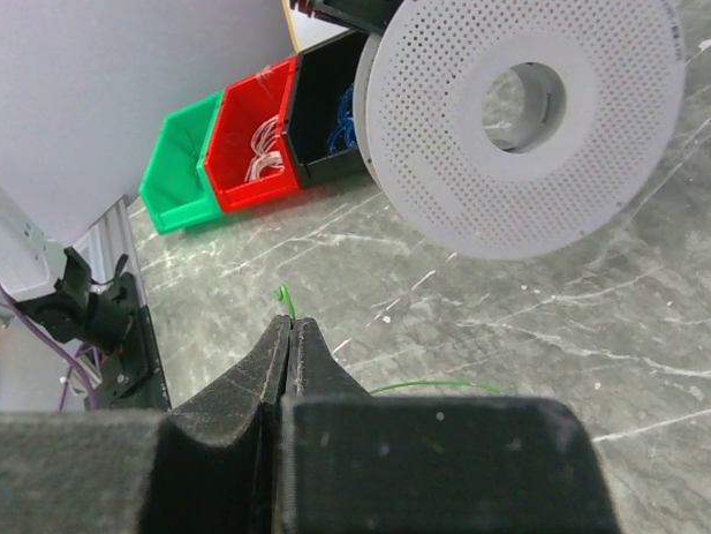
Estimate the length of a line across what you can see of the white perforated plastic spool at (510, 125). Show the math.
Actual size: about 19.3 cm
Opposite edges: (365, 125), (673, 125)
Size in pixels = 673 - 365 = 308 px
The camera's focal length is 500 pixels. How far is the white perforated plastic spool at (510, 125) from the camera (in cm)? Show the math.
Depth = focal length * actual size / size in pixels = 500 * 19.3 / 308 = 31.3 cm
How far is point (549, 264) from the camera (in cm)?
40.2
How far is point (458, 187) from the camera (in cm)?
32.5
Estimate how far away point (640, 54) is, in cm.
29.3
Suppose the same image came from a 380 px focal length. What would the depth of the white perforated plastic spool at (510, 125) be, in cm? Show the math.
Depth = focal length * actual size / size in pixels = 380 * 19.3 / 308 = 23.8 cm
